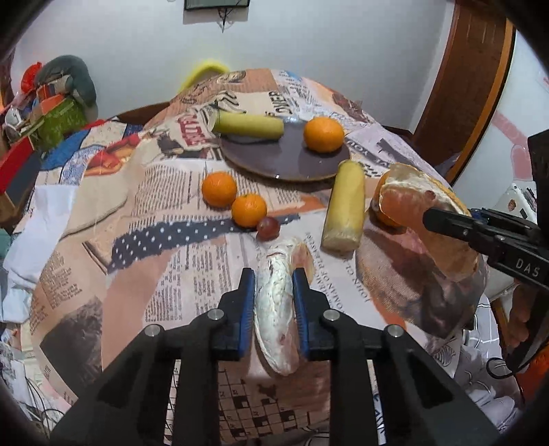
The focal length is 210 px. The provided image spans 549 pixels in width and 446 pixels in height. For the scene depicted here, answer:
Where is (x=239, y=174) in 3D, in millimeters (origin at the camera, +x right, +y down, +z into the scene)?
(-44, -58, 254)

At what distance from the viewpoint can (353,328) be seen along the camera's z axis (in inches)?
2.65

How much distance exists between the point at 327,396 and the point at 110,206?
12.30 inches

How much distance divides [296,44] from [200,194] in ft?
4.957

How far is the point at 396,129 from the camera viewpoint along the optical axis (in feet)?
6.281

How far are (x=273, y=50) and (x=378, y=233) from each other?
1.492 m

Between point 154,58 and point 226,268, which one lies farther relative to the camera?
point 154,58

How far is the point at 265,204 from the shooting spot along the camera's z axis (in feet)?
0.645

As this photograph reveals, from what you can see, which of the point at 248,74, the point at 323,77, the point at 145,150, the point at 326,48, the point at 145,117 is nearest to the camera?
the point at 145,150

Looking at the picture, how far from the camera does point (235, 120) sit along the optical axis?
0.906 feet

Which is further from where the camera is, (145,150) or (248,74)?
(248,74)

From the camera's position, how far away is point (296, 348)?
3.61 inches

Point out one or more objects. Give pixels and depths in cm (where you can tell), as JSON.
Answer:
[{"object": "newspaper-print cloth", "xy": [165, 213], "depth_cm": 18.8}, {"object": "wooden door", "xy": [470, 86]}, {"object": "dark plate", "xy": [275, 161], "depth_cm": 27.3}, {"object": "yellow-green cylinder", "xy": [247, 125], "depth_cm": 28.5}, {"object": "orange", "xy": [323, 134], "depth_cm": 28.1}, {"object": "grape", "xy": [268, 227], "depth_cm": 18.2}]

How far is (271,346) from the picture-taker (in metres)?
0.089

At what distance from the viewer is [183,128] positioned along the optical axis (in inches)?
12.05

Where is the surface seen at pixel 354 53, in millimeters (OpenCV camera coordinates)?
(623, -1329, 1187)

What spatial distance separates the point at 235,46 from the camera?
3.346ft

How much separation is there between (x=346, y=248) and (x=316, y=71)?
5.377ft
